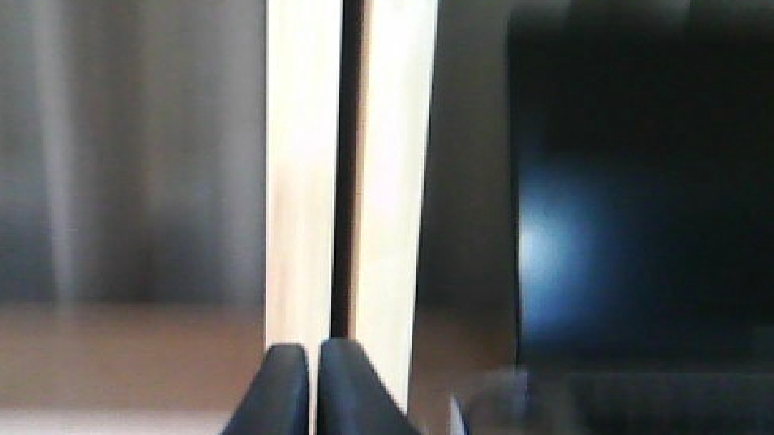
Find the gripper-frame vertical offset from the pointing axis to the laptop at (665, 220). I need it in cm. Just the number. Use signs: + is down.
12.8

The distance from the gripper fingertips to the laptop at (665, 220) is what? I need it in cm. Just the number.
44.5

